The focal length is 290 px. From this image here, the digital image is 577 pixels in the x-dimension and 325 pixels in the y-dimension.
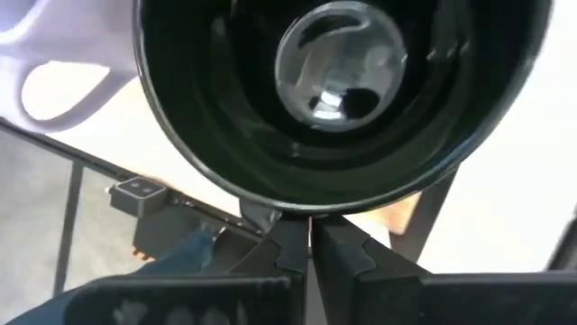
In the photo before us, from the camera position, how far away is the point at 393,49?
14.4cm

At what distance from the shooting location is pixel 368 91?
150 millimetres

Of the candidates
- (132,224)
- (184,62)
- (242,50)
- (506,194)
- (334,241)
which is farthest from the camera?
(132,224)

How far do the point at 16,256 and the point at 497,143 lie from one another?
248.1 centimetres

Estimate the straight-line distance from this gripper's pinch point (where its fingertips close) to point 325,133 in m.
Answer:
0.05

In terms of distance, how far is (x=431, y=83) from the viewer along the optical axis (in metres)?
0.13

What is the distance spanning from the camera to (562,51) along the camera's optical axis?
25.1 cm

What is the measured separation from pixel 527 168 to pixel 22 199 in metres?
2.29

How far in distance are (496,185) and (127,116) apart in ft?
1.41

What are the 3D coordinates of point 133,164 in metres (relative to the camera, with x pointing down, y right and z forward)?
(0.005, -0.204, 0.389)

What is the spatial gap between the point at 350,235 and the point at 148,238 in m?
1.60

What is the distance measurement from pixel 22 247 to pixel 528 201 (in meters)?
2.42

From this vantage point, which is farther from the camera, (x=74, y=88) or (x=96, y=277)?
(x=96, y=277)

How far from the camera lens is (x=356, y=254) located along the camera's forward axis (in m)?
0.07

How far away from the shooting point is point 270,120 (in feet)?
0.48

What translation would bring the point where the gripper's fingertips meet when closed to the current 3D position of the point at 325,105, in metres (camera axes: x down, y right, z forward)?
(-0.048, 0.009, 0.046)

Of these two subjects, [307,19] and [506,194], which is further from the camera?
[506,194]

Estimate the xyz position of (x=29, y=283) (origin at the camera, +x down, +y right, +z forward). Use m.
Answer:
(0.751, -1.592, 1.794)

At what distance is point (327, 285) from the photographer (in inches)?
3.14

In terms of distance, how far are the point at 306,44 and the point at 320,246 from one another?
4.27 inches

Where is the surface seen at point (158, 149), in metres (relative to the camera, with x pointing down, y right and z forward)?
(-0.015, -0.166, 0.375)

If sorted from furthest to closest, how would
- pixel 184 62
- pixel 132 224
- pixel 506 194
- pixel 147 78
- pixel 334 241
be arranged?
pixel 132 224
pixel 506 194
pixel 184 62
pixel 147 78
pixel 334 241

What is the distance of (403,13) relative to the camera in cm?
14.2

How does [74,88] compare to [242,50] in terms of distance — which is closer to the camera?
[242,50]

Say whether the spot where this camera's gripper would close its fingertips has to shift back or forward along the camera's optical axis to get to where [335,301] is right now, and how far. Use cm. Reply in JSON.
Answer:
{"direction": "back", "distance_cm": 3.7}

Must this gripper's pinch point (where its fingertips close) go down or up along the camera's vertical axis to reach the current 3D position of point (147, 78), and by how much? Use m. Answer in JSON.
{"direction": "up", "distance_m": 0.046}

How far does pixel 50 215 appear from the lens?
1663mm
